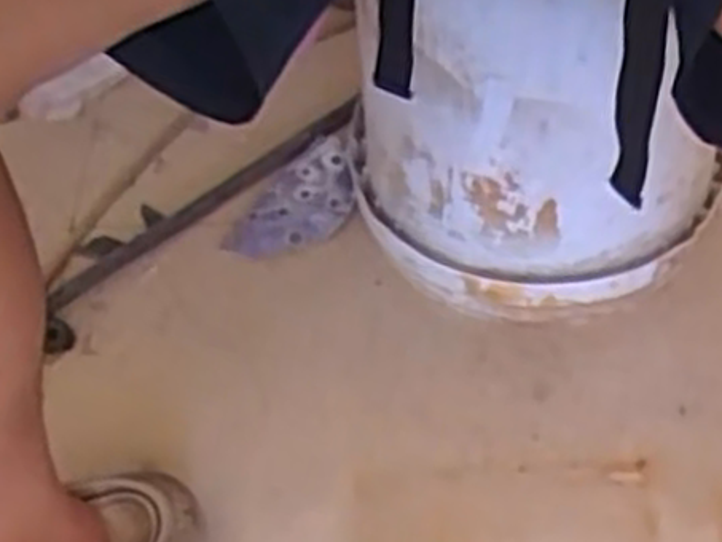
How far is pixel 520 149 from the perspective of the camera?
0.784 metres

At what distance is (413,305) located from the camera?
36.27 inches

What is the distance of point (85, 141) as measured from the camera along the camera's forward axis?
106.1 cm

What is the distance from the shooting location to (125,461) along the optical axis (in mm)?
844

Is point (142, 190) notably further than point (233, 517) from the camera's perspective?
Yes

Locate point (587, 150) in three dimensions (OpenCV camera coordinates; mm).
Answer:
(150, -80, 773)

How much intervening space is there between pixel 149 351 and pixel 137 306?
45mm

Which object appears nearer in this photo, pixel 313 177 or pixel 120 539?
pixel 120 539

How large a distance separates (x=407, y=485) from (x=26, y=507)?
26.1 centimetres

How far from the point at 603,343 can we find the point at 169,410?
12.92 inches

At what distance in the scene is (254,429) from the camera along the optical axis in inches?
33.74

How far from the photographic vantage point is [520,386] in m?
0.864

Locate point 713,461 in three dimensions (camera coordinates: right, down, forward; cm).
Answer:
(24.9, 13.4, 79.9)

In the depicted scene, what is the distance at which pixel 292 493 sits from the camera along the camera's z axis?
2.674 ft

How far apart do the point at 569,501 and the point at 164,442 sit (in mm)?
292

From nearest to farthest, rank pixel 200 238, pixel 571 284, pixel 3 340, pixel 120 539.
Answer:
pixel 3 340 < pixel 120 539 < pixel 571 284 < pixel 200 238

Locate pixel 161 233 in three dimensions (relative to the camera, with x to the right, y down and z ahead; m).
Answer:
(-0.158, -0.029, 0.982)

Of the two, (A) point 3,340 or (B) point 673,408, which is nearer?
(A) point 3,340

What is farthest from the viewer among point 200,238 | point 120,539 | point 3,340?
point 200,238

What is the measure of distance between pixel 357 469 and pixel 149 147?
0.381 m

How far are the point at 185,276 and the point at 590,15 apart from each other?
0.409 m

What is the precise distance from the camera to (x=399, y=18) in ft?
1.859

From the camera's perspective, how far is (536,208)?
2.669 ft
